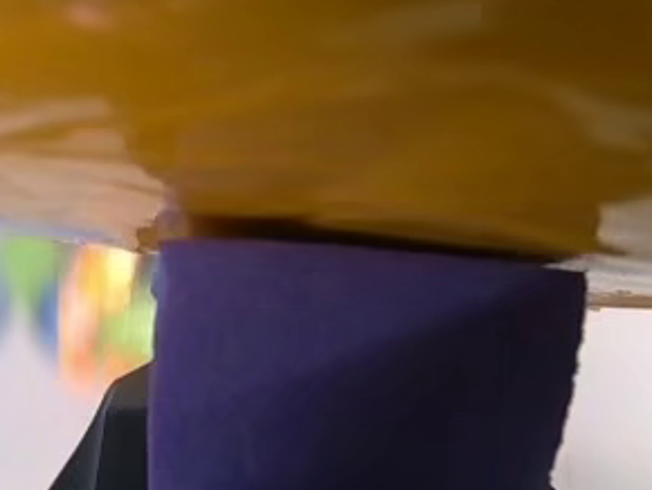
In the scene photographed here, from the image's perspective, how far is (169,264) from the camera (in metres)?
0.06

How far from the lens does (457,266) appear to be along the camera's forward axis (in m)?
0.06

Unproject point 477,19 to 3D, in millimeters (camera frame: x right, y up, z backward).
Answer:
(7, 10, -41)

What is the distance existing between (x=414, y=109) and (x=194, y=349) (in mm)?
20

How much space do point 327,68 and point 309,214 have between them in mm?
11

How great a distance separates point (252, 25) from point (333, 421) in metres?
0.03

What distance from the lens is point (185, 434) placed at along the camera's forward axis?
5.6cm

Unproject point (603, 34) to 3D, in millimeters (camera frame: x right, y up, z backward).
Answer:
(12, 9, -42)

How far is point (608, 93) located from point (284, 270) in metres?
0.02

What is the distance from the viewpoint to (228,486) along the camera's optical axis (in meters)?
0.06

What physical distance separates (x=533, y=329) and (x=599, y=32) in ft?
0.07

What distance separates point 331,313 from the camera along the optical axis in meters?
0.06

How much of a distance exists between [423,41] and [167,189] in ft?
0.06

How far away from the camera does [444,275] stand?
0.186 feet

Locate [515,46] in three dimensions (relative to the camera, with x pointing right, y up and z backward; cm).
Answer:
(0.8, 0.9, -4.3)

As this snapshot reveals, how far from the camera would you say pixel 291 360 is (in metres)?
0.06

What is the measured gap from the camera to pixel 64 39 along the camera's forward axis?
0.04m

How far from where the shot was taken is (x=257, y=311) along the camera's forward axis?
0.06m
